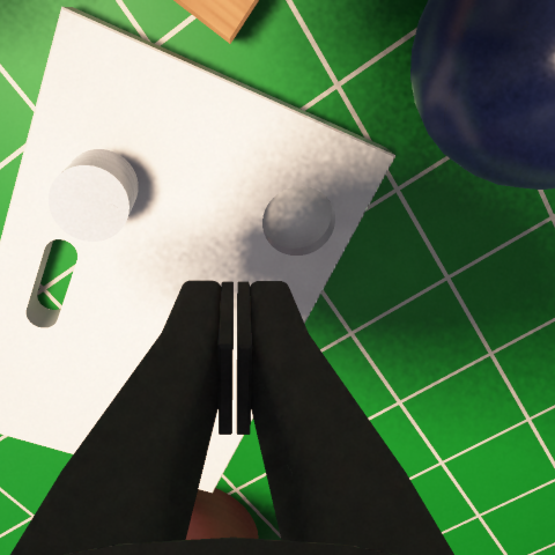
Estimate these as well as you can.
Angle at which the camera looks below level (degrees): 64 deg
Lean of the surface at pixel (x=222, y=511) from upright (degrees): 1 deg
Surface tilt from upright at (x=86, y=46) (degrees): 90 deg
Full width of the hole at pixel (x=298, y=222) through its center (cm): 2.0cm
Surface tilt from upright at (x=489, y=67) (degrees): 40 deg
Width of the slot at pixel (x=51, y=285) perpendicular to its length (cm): 0.9cm
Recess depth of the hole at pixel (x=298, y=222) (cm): 0.5cm
